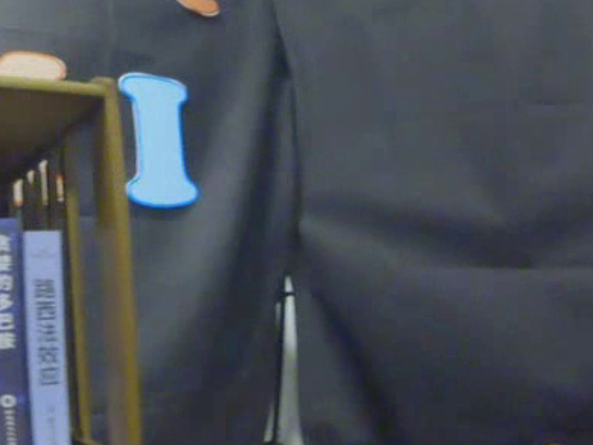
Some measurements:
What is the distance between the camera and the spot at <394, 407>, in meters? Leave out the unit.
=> 0.993
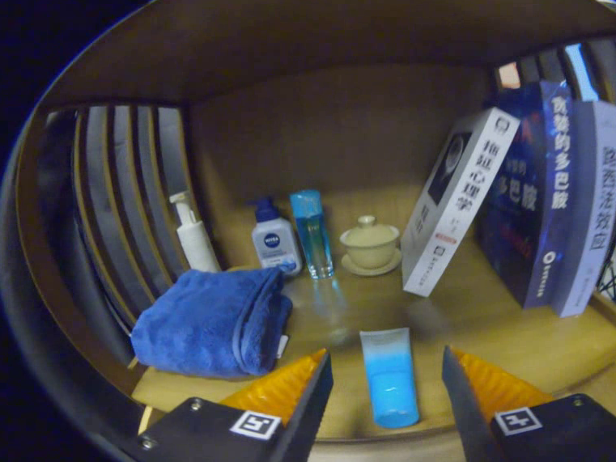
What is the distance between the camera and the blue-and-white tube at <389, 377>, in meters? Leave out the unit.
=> 0.154
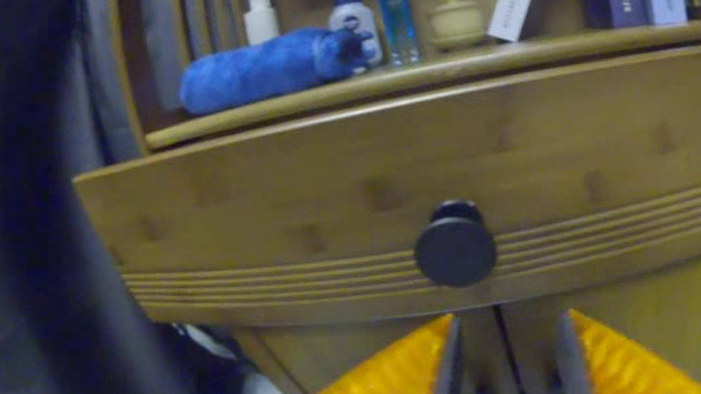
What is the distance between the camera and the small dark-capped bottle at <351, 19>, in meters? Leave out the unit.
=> 0.549
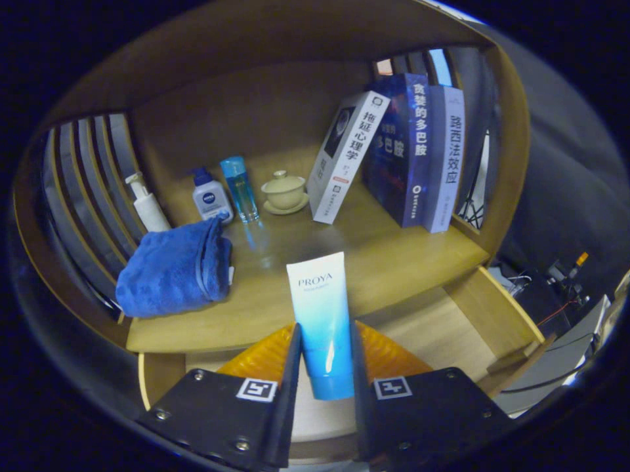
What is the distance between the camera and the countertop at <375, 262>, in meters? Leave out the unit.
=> 0.264
